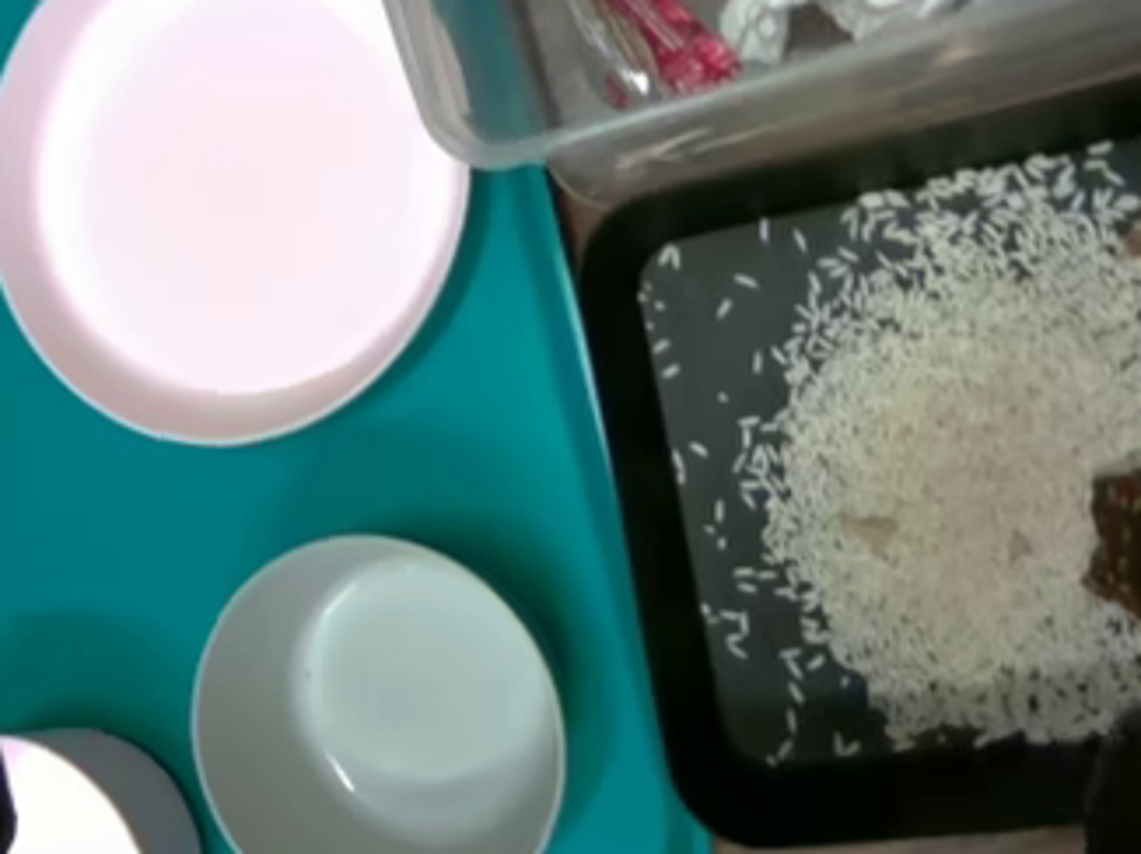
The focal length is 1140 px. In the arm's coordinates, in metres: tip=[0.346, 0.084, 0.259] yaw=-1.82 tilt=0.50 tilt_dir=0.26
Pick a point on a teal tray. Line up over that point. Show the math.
Teal tray: pixel (57, 537)
Going straight down, the gripper lands at: (770, 472)
Offset right in the picture ≈ -0.263 m
Offset up in the picture ≈ -0.034 m
Picture right, in the arm's axes = (cos(yaw), sin(yaw)) = (cos(-1.82), sin(-1.82)) = (-0.247, -0.969)
Picture up, in the arm's axes = (-sin(yaw), cos(yaw)) = (0.969, -0.247)
Move = offset right × picture right + offset up × picture up = -0.263 × (-0.247, -0.969) + (-0.034) × (0.969, -0.247) = (0.032, 0.263) m
Target = tip + move = (0.346, 0.084) + (0.032, 0.263) = (0.378, 0.347) m
Length of the move = √(0.032² + 0.263²) = 0.265 m
Lined up already (within 0.02 m)? 0.265 ≥ 0.02, so no
